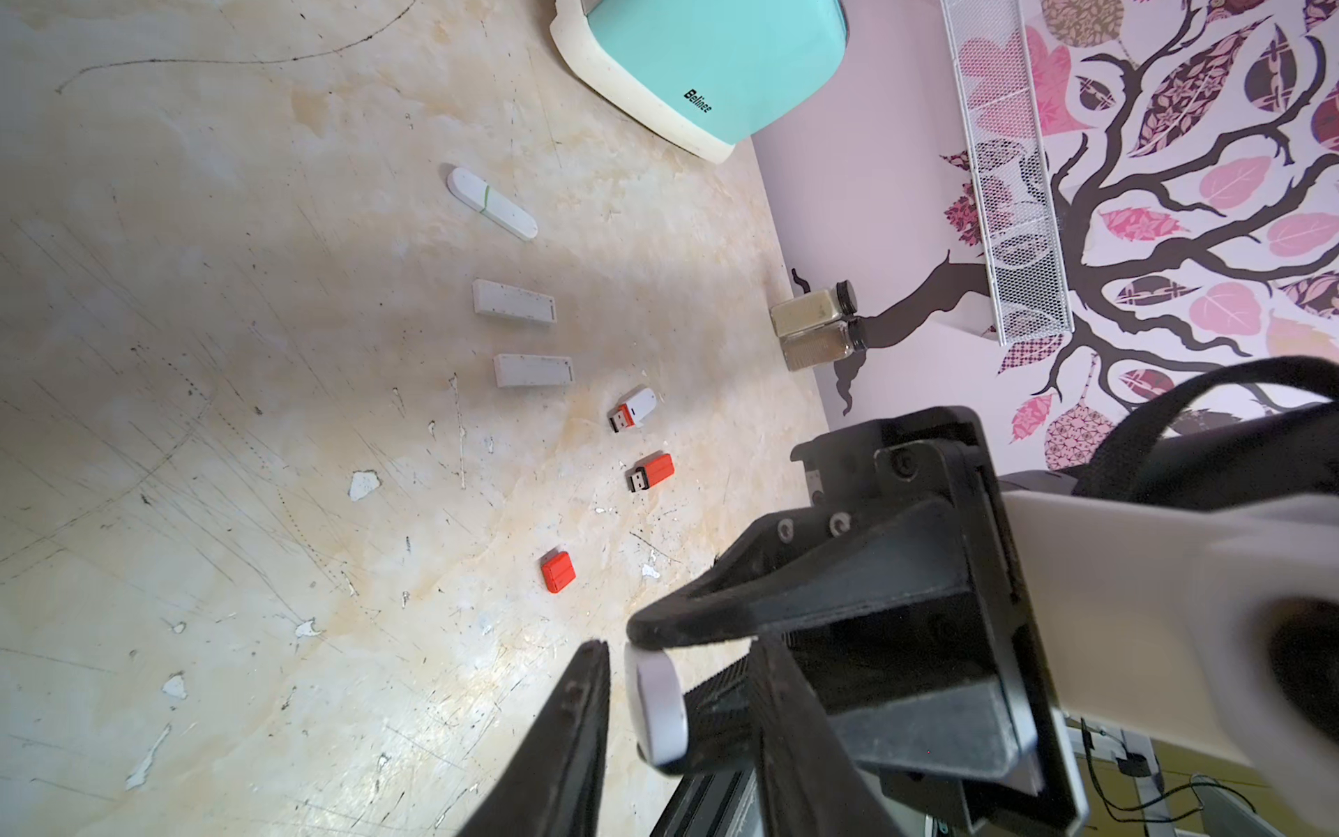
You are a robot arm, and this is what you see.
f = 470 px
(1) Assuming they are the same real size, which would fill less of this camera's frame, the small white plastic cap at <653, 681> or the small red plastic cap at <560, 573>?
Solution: The small red plastic cap.
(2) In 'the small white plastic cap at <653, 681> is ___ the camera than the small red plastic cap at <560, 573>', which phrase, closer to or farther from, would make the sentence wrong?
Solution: Farther from.
